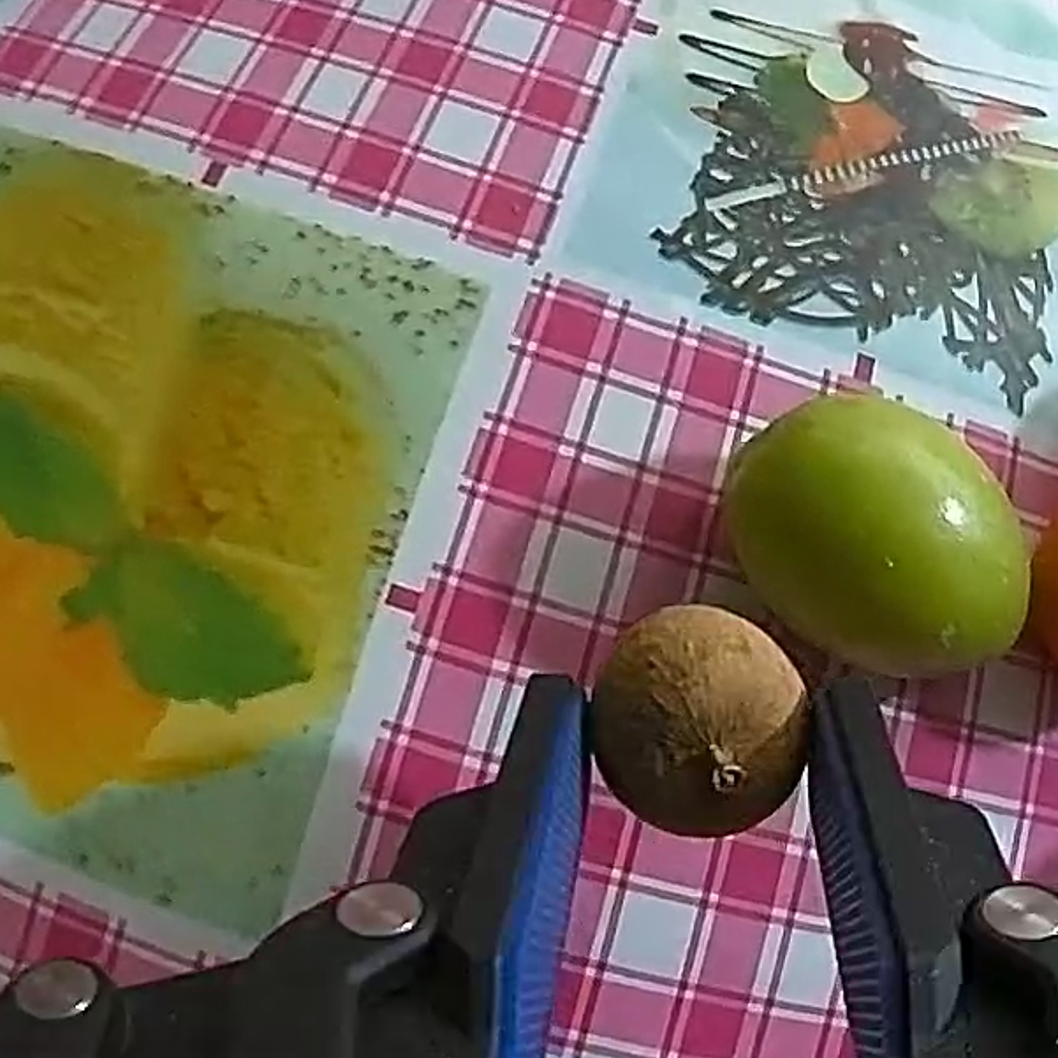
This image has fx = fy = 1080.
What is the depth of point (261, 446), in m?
0.166
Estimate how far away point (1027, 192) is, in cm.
22.3
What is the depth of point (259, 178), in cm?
18.1
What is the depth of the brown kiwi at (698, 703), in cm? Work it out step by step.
Physical size ≈ 2.6 cm
Opposite edges: (698, 604), (698, 835)
Size in pixels = 835 − 604 = 231 px
Distance = focal length × physical size ÷ size in pixels = 1080 × 2.6 ÷ 231 = 12.2 cm
